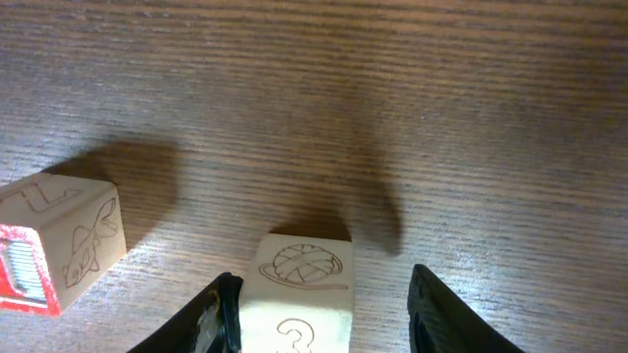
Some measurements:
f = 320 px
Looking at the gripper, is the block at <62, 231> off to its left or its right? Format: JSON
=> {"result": "left"}
